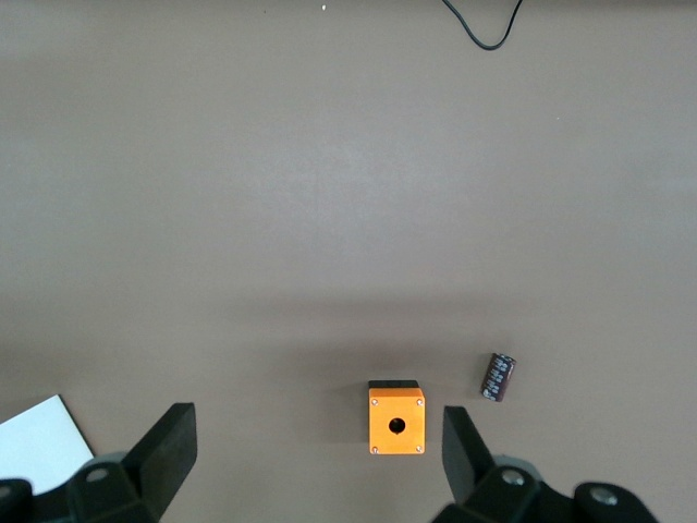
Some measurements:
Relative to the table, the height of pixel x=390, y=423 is 5.4 cm.
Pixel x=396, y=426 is 5.3 cm above the table.
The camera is 59.2 cm above the table.
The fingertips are 43.4 cm off the table.
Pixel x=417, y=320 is 0.0 cm above the table.
